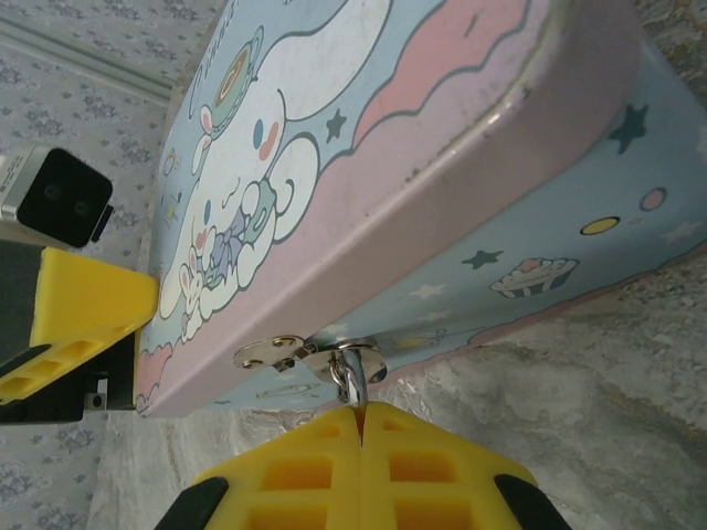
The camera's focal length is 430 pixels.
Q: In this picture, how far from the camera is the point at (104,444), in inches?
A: Around 23.2 inches.
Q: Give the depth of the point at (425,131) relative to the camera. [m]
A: Around 0.055 meters.
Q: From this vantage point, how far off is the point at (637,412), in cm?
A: Around 9.3 centimeters.
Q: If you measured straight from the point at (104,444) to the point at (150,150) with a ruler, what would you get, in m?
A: Around 0.460 meters.
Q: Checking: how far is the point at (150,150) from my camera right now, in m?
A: Around 0.723 meters.
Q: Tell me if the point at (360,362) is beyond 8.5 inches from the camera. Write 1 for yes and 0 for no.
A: 0
